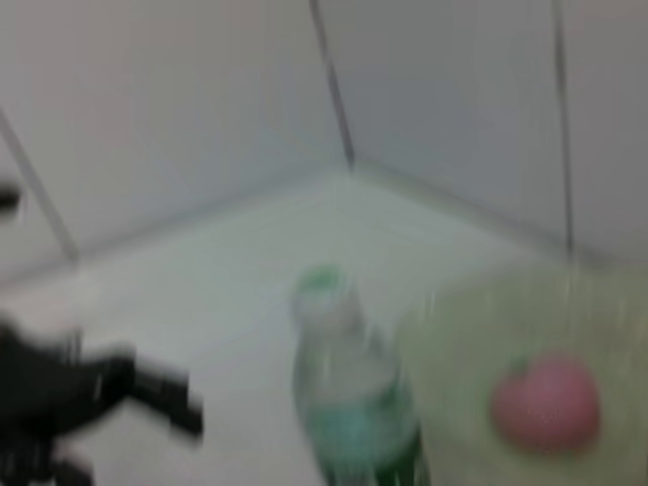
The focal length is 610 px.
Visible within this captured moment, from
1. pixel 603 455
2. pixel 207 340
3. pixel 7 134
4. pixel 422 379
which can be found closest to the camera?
pixel 603 455

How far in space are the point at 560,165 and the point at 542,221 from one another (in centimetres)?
7.1

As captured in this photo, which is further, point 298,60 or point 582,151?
point 298,60

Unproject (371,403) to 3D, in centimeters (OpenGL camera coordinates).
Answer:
(1.9, -7.4, -28.6)

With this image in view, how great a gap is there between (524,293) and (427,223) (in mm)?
222

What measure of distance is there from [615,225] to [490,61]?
0.182m

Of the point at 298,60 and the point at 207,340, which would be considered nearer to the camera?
the point at 207,340

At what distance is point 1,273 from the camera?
75.6cm

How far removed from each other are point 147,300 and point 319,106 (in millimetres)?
381

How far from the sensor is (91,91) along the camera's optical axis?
28.46 inches

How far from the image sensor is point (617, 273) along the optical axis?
42.6cm

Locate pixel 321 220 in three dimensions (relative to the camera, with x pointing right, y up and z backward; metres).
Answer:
(-0.011, 0.029, -0.721)

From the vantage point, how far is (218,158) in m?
0.824

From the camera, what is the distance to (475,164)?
0.648 meters

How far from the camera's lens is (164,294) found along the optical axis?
63.9 cm

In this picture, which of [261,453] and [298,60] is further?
[298,60]

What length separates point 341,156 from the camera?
90.5 cm

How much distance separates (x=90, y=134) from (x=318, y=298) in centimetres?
57.6

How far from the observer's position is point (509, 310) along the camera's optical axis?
0.451 m

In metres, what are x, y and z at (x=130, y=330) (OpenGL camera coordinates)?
(-0.192, -0.082, -0.589)

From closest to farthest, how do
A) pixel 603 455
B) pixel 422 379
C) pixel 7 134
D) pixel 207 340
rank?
pixel 603 455
pixel 422 379
pixel 207 340
pixel 7 134

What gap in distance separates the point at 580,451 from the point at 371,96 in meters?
0.535

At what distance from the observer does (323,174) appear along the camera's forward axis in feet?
2.770
